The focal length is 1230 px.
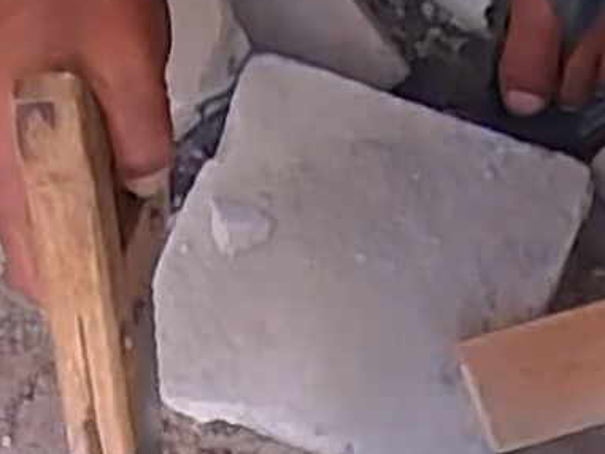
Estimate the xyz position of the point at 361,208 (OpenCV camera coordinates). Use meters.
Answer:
(0.031, -0.010, 0.657)

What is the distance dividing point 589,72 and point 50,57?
1.209 feet

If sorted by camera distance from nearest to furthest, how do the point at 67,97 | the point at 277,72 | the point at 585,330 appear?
1. the point at 67,97
2. the point at 585,330
3. the point at 277,72

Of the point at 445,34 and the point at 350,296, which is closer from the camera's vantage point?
the point at 350,296

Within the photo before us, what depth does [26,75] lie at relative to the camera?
0.411 meters

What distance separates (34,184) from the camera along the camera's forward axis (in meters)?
0.414

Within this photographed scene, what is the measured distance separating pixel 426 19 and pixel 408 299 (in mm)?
205

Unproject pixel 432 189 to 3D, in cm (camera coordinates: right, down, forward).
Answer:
(6.9, -2.0, 65.7)

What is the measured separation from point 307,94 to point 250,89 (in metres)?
0.032

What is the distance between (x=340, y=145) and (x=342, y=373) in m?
0.124

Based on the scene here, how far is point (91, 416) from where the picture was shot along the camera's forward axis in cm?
43.8

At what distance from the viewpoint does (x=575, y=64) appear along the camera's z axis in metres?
0.687

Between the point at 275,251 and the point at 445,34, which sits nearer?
the point at 275,251

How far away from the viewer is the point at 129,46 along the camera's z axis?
1.391 ft

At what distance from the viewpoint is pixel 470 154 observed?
26.04 inches

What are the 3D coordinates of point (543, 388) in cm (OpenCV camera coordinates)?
(11.4, 7.6, 59.2)

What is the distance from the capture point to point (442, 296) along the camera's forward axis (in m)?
0.643

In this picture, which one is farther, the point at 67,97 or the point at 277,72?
the point at 277,72

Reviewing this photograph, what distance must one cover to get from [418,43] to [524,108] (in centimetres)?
9.8

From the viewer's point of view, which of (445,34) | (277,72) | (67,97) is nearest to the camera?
(67,97)

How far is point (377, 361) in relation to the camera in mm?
638

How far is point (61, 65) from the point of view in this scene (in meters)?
0.415

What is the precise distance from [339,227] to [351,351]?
0.066 metres
